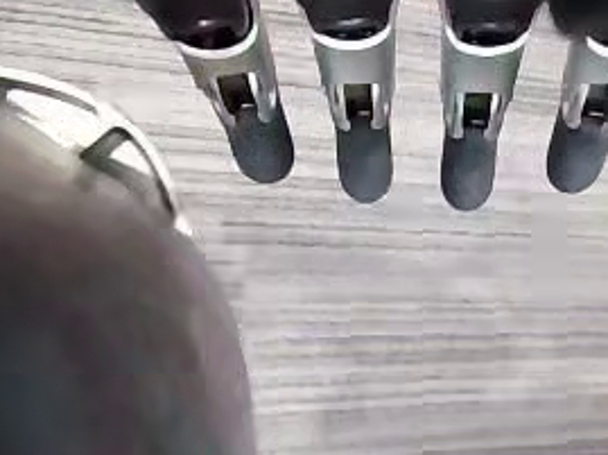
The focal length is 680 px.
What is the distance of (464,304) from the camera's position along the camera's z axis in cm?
66.5

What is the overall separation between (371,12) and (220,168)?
1.653ft

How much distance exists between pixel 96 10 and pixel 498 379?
47.0cm

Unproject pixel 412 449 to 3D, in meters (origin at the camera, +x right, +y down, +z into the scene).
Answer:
(0.103, 0.215, 0.646)

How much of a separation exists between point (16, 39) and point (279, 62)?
0.193 m

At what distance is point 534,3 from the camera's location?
0.115 m

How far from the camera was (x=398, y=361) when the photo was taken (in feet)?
2.129

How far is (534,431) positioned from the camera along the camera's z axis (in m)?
0.672

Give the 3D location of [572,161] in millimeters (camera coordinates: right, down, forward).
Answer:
(60, -15, 150)

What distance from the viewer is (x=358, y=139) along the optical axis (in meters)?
0.162

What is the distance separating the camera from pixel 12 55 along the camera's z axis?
1.974 feet

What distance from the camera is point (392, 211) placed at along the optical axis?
65.5 centimetres

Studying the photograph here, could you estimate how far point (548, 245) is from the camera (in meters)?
0.686

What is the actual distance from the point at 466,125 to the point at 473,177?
0.018 meters

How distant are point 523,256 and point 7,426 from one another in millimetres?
609

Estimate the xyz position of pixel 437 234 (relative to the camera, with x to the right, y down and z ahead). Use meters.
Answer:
(0.128, 0.005, 0.663)

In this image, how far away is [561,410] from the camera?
2.228 ft
